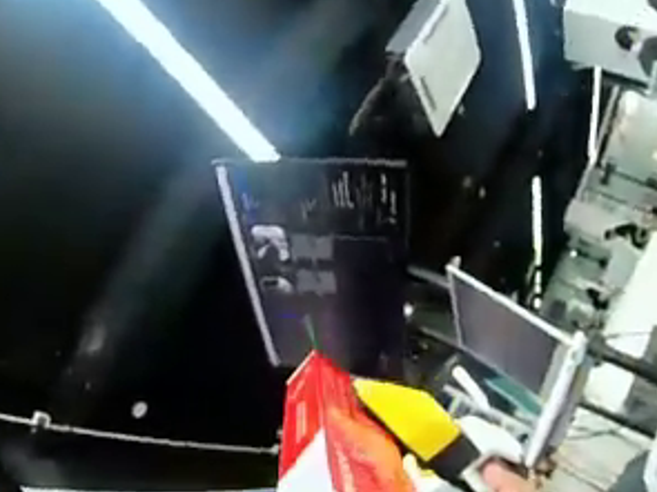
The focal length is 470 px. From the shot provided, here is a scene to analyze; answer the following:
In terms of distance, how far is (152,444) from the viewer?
292.6 cm

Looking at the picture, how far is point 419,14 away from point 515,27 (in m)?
1.55

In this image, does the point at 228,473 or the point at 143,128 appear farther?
the point at 228,473

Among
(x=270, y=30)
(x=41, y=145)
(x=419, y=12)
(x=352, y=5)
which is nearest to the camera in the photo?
(x=41, y=145)

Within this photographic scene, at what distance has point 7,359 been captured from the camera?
2049mm

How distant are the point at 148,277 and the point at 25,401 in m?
1.04

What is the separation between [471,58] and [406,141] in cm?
98.4

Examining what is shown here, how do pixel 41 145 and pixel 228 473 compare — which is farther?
pixel 228 473

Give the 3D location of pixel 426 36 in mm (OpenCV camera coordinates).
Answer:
(697, -1574, 3222)

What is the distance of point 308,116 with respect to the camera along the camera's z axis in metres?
2.93

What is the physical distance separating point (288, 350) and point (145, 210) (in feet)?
5.21

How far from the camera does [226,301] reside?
3.01m

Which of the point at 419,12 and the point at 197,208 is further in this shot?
the point at 419,12

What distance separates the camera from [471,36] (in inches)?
143.53

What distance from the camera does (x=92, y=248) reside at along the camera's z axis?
224.9 centimetres

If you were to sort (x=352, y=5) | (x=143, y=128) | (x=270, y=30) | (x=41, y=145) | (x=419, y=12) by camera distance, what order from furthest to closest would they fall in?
(x=419, y=12), (x=352, y=5), (x=270, y=30), (x=143, y=128), (x=41, y=145)

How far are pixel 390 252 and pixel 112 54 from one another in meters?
1.81

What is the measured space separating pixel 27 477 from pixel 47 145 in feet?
6.00

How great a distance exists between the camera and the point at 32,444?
217.4 centimetres

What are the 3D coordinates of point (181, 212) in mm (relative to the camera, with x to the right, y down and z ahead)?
(-819, -198, 2553)

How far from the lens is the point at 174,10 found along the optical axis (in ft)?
6.65

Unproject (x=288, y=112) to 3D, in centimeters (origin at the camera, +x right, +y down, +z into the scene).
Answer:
(-24.9, -82.1, 281.2)

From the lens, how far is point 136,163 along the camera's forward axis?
2.26 m
